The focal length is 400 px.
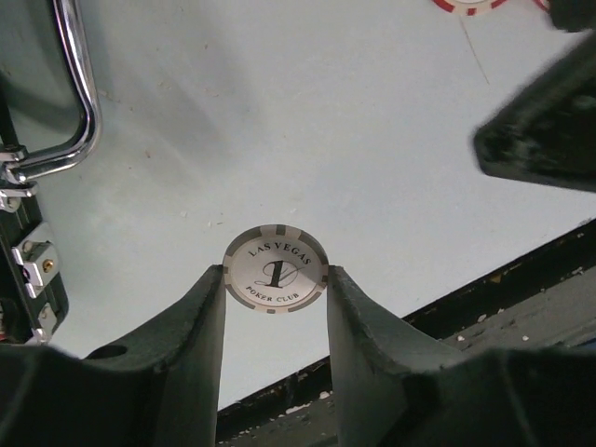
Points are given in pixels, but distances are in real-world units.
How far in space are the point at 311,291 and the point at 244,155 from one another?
6.9 cm

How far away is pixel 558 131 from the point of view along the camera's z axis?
0.247 feet

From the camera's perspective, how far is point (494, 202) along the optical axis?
195mm

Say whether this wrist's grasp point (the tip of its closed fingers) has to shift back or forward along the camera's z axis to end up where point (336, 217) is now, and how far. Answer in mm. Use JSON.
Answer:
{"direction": "forward", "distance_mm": 48}

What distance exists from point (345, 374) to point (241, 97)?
12.1 cm

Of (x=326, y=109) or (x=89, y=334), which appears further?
(x=89, y=334)

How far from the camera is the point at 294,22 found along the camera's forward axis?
0.151 metres

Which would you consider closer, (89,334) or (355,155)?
(355,155)

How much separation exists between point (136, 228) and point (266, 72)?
100mm

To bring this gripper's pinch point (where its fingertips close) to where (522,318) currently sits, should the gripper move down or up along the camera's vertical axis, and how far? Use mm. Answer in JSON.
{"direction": "down", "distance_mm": 36}

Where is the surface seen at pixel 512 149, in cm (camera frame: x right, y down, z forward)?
(4.5, -1.5, 8.4)

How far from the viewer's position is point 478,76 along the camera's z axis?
0.538 ft

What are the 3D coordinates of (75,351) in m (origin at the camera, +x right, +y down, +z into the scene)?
(-0.139, 0.080, 0.244)

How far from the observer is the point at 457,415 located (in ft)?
0.128

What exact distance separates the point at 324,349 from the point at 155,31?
0.193m

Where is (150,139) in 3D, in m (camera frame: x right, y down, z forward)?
(-0.065, -0.037, 0.174)

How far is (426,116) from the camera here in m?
0.172

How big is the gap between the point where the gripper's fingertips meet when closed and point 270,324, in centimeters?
9.5

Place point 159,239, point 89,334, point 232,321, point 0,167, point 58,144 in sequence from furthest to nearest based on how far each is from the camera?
point 89,334 → point 159,239 → point 58,144 → point 0,167 → point 232,321

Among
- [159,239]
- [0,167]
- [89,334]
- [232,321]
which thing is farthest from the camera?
[89,334]

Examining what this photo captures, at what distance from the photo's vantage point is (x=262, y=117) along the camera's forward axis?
170 mm

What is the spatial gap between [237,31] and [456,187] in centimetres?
12.0

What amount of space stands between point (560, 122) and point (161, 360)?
0.265 ft

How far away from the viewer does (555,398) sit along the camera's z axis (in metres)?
0.031

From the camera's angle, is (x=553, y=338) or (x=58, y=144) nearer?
(x=58, y=144)

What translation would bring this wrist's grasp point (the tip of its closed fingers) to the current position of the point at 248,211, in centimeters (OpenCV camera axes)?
(-1.7, -2.4, 4.5)

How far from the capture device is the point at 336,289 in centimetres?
11.6
